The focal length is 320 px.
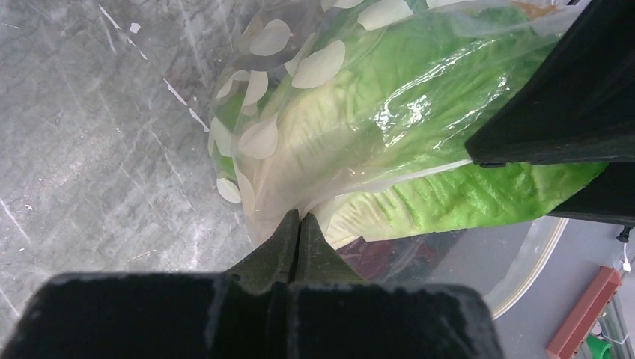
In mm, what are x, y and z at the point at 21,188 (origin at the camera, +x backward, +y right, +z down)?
(-212, -196, 5)

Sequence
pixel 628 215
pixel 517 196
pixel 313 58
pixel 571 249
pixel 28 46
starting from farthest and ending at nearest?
pixel 571 249 > pixel 28 46 > pixel 313 58 > pixel 517 196 > pixel 628 215

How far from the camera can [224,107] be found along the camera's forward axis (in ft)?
0.611

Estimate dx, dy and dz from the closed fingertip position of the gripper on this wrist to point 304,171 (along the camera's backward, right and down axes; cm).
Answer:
(-0.2, 0.0, -2.2)

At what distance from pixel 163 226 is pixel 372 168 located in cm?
19.1

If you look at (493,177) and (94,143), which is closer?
(493,177)

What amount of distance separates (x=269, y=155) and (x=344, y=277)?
0.093 meters

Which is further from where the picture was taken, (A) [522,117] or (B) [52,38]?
(B) [52,38]

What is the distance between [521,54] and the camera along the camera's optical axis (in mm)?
122

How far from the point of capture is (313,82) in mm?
152

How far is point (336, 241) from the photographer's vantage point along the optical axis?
16.5 cm

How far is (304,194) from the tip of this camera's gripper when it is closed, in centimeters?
1.1

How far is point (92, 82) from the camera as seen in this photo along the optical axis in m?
0.221

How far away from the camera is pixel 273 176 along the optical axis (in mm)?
157

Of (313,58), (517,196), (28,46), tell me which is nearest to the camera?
(517,196)

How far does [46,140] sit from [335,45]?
20.4 cm

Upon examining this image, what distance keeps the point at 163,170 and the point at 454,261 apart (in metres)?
0.357

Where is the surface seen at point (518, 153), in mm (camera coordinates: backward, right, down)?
(-103, 65, -9)

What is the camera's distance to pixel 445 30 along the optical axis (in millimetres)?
133

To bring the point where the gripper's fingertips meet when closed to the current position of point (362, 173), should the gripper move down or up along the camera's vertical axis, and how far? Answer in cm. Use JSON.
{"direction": "up", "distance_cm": 2.1}

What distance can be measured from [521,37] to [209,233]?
0.812ft

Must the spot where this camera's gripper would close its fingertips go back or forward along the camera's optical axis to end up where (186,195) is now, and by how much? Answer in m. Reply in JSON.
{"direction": "forward", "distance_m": 0.111}

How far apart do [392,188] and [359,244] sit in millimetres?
207

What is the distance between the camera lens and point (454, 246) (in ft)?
1.342

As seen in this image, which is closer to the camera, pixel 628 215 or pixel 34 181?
pixel 628 215

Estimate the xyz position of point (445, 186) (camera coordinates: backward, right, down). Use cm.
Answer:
(-14.0, 5.6, 0.2)

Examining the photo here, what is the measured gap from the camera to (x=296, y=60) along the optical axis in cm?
16.5
